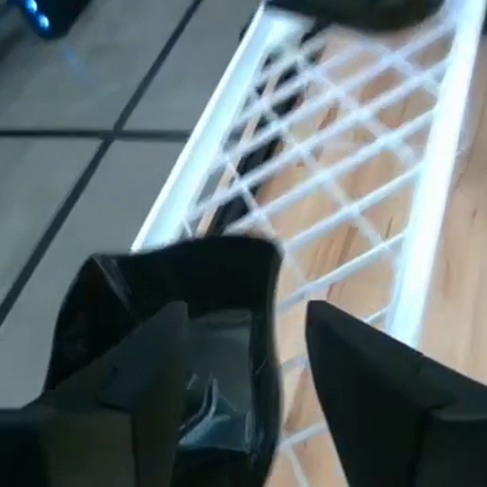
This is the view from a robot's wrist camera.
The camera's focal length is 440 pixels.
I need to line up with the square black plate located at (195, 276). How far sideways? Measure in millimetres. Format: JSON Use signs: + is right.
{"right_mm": -16}
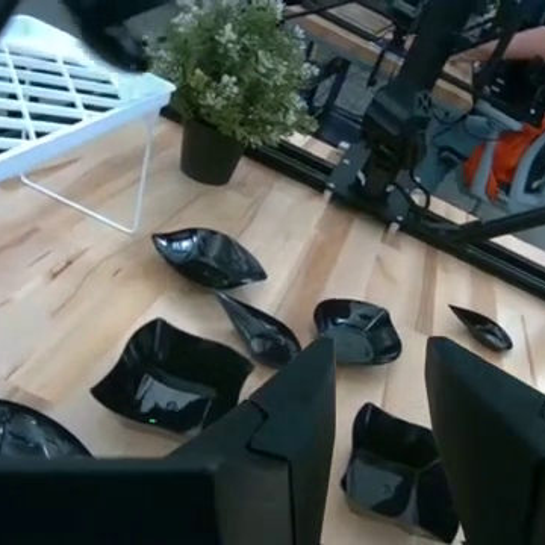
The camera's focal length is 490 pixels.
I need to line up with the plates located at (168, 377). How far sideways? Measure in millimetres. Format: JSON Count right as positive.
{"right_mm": -138}
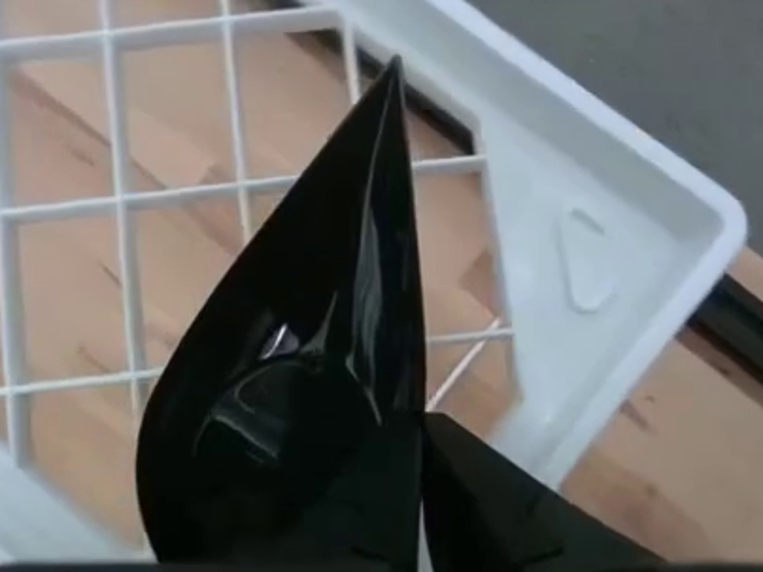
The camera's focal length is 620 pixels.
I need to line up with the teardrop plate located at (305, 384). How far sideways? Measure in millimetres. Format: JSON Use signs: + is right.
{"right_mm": -20}
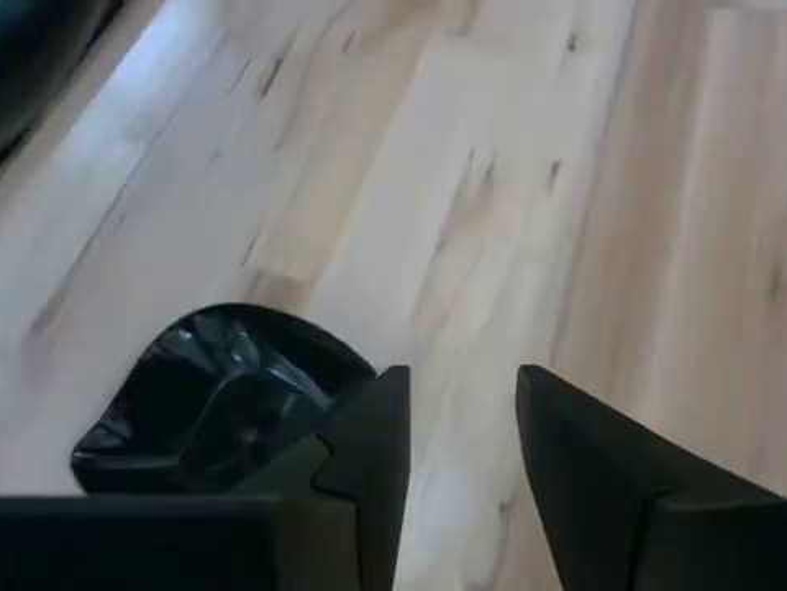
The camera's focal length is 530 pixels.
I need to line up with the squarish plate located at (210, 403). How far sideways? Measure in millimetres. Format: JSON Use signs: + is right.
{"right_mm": -88}
